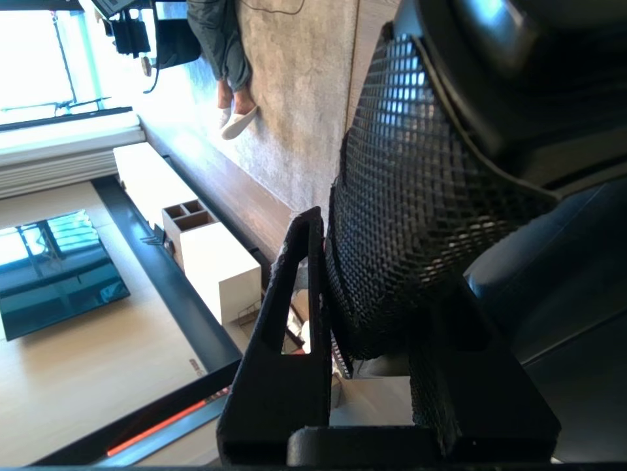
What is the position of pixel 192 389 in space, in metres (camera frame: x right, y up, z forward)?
(-0.720, -0.921, 2.528)

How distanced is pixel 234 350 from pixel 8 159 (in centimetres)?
302.3

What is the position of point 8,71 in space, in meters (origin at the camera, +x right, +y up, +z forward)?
(-2.929, 1.571, 4.113)

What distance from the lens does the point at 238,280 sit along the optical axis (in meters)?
2.84

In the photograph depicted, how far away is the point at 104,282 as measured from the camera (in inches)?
125.76

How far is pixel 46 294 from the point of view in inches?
120.03

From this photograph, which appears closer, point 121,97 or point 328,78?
point 328,78

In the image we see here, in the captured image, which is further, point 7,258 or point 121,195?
point 121,195

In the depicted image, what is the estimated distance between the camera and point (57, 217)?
3799 mm

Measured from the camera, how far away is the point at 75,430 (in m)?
2.29

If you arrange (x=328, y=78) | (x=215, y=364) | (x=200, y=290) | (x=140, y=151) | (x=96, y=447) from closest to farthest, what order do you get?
(x=328, y=78) → (x=96, y=447) → (x=215, y=364) → (x=200, y=290) → (x=140, y=151)

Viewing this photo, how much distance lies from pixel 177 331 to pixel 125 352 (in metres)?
0.34

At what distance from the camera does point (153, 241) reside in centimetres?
371.8

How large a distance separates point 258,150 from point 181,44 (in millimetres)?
796

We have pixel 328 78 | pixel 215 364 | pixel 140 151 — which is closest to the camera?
pixel 328 78

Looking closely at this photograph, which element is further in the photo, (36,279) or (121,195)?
(121,195)

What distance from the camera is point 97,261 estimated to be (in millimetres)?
3359

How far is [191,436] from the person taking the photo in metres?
2.33

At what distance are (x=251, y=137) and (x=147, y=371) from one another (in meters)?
1.59

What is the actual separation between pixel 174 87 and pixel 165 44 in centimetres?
91.1

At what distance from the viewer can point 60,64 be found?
4359mm

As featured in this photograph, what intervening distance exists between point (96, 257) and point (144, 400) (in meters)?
1.44

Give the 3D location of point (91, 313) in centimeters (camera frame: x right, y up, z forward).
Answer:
(-156.2, -54.5, 298.5)
